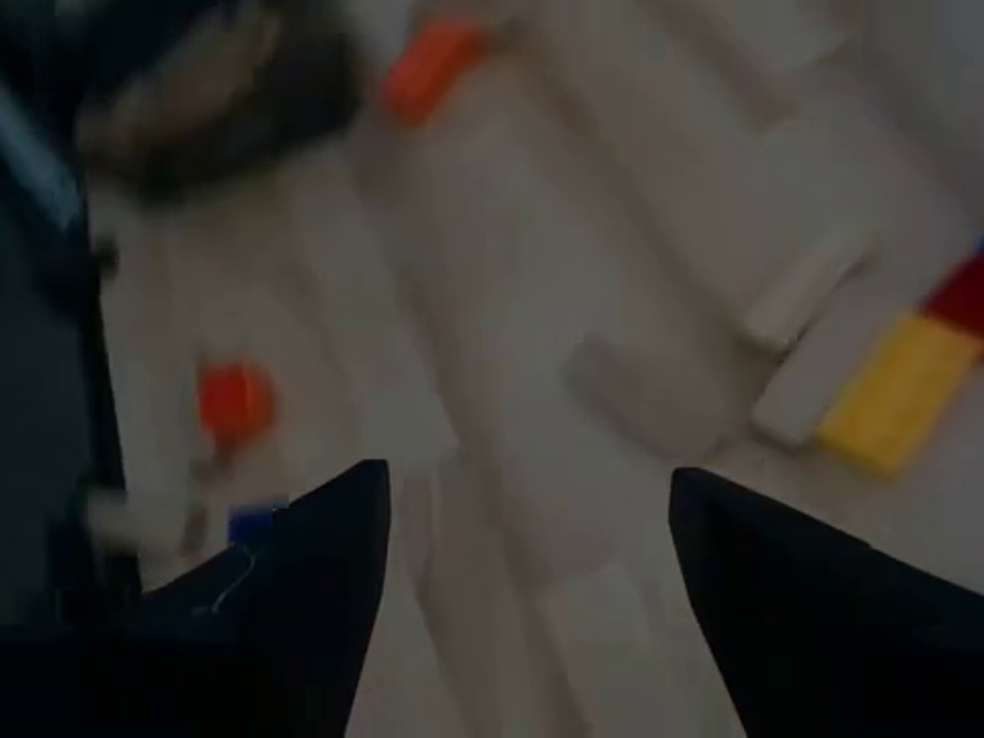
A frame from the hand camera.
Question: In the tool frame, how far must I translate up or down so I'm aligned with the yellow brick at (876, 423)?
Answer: 54 mm down.

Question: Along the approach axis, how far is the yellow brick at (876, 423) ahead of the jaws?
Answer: About 141 mm.

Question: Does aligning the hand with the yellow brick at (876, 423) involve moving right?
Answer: Yes.

